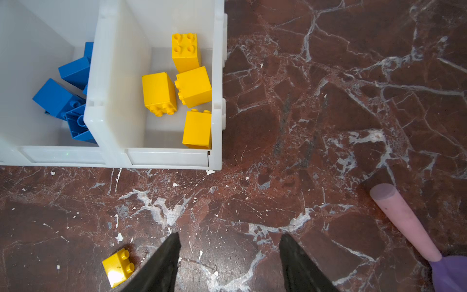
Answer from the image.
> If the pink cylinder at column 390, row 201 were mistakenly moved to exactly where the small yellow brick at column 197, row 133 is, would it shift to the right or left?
left
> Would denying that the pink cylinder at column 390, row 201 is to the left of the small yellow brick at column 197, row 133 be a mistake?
no
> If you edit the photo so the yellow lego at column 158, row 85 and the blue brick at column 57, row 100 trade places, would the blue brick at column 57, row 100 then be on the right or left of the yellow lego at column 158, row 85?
right
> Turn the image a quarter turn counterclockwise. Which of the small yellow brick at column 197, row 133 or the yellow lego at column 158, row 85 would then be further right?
the small yellow brick
